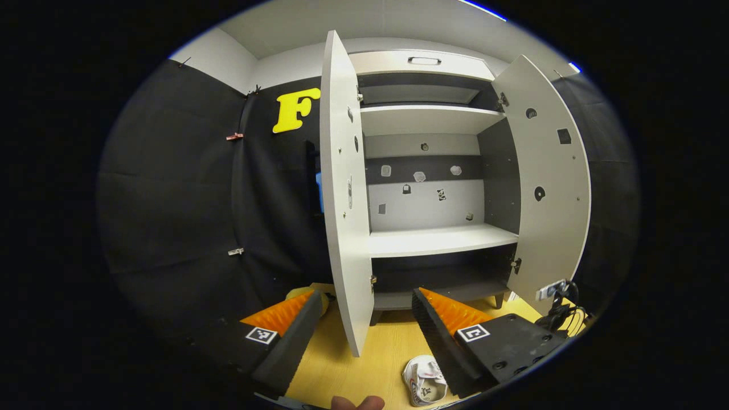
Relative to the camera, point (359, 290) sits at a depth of 315 mm.
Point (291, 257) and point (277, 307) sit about 866 mm from each other.
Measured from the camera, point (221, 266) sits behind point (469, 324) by 554 mm.
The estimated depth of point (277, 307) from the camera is 107 mm.
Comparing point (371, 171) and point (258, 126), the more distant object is point (258, 126).
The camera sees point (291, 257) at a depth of 879 mm.
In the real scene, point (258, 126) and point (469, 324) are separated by 1217 mm, point to point.
